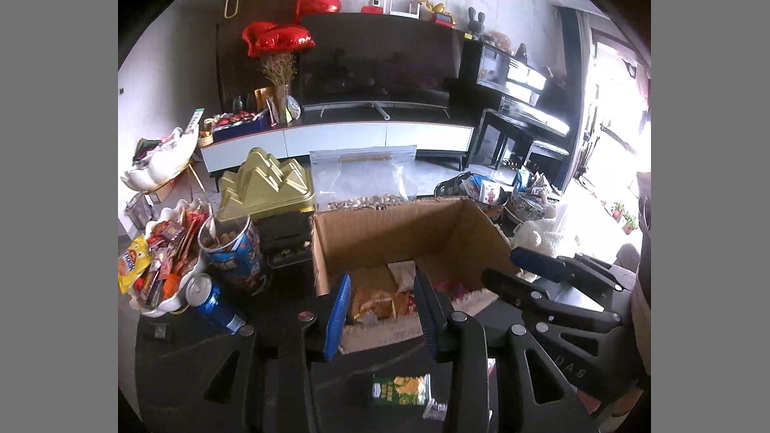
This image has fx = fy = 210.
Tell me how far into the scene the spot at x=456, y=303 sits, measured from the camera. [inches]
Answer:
7.2 in.
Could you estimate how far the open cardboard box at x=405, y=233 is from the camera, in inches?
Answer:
12.5 in.
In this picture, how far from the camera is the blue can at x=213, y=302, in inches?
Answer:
7.5 in.
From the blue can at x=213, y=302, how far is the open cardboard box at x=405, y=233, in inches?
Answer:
12.0 in.
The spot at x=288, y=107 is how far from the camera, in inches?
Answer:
42.3 in.
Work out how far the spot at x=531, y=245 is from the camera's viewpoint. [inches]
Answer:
13.5 in.
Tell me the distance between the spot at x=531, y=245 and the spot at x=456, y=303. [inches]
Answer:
11.3 in.
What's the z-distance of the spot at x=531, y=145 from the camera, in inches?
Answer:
47.5 in.
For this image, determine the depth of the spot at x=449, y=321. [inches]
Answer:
2.9 in.
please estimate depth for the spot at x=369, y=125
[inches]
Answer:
45.3 in.
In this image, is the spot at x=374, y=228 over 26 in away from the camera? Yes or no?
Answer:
No.
